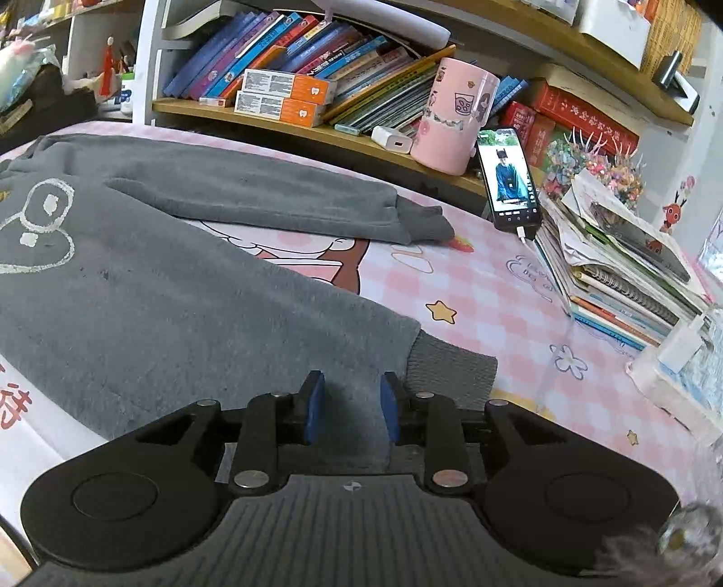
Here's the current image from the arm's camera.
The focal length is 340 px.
Question: How far is the spot at (282, 141) from the spot at (181, 41)?
(A) 323 millimeters
(B) 547 millimeters
Answer: A

Question: Depth reading at the spot at (589, 363)?
(A) 480 millimeters
(B) 247 millimeters
Answer: B

Question: What depth would a depth sensor at the camera report for the spot at (487, 66)?
(A) 442 millimeters
(B) 689 millimeters
Answer: A

Question: How much farther off is the spot at (282, 141) than the spot at (435, 97)?
(A) 129 millimeters
(B) 214 millimeters
Answer: A

Question: Give the depth of the spot at (181, 41) relative to the camera.
(A) 946 millimeters
(B) 444 millimeters
(C) 4309 millimeters
(D) 2019 millimeters
Answer: B

Question: What depth does the camera see the spot at (476, 116) at?
(A) 254 millimeters
(B) 168 millimeters
(C) 382 millimeters
Answer: C

Question: Estimate the camera's range to the spot at (571, 382).
(A) 369 millimeters
(B) 220 millimeters
(C) 1031 millimeters
(D) 616 millimeters
Answer: B

Question: Can you estimate how far the spot at (435, 97) is from the spot at (571, 382)?
(A) 792 millimeters
(B) 381 millimeters
Answer: B

